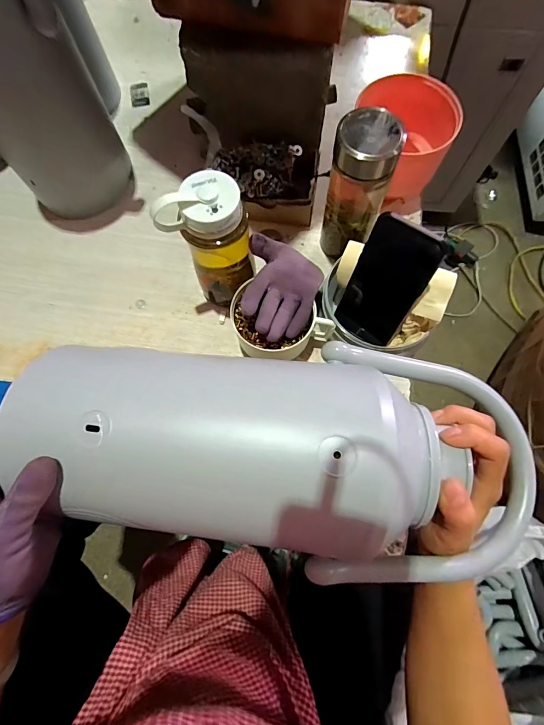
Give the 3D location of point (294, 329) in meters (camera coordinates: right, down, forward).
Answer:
(0.030, -0.043, 0.459)

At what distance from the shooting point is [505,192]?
140.3 cm

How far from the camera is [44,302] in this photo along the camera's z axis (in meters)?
0.536

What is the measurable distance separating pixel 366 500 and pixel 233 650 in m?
0.395

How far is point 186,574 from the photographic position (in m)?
0.624

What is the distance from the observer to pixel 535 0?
695mm

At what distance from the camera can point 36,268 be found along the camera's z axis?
1.830 ft

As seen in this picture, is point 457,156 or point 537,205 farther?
point 537,205

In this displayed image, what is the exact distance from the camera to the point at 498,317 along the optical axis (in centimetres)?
125.6

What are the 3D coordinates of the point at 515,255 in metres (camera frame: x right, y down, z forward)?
(0.915, -0.403, 1.332)

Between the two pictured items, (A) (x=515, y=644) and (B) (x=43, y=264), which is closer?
(B) (x=43, y=264)

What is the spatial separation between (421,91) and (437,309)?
34.1 cm

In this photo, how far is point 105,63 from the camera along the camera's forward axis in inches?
23.61

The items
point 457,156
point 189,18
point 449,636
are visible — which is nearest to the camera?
point 449,636

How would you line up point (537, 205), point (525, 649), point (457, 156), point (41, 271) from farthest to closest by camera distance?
1. point (537, 205)
2. point (457, 156)
3. point (525, 649)
4. point (41, 271)

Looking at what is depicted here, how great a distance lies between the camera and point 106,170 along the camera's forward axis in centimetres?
54.9

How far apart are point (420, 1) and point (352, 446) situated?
91.8cm

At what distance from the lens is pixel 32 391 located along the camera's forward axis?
26.7 centimetres

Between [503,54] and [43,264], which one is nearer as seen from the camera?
[43,264]

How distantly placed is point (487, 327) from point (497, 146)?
0.558 meters

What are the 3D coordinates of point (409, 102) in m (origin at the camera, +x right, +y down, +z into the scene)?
(0.205, -0.385, 0.525)

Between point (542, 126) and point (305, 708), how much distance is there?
1764 millimetres

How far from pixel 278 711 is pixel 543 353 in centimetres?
87.2
